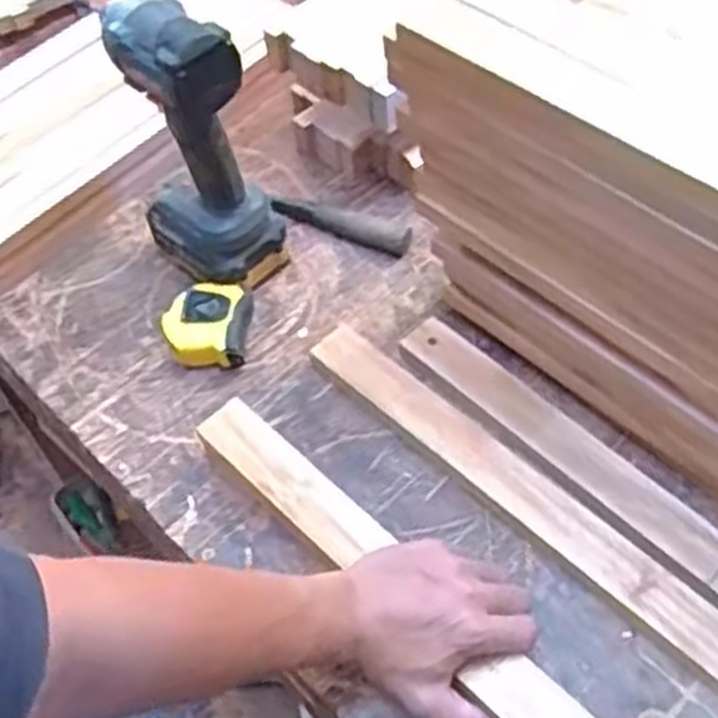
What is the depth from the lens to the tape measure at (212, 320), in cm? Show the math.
Edge pixels: (160, 322), (251, 322)
Actual size across the view ≈ 7.6 cm
Size in pixels = 251 - 160 = 91 px
Focal length ≈ 890 px
Depth = focal length × actual size / size in pixels = 890 × 7.6 / 91 = 74.3 cm
